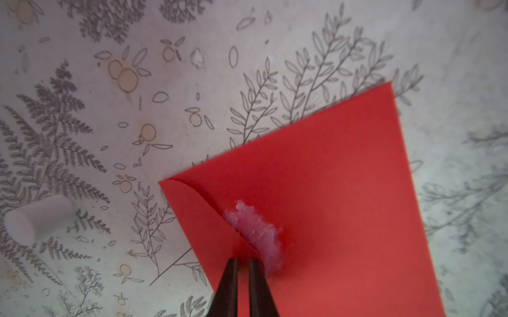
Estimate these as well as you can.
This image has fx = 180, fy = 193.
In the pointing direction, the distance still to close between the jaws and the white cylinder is 12 millimeters.
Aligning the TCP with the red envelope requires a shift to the right.
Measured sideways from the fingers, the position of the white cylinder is 107 millimeters left.
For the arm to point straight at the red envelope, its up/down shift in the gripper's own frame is 50 millimeters up.
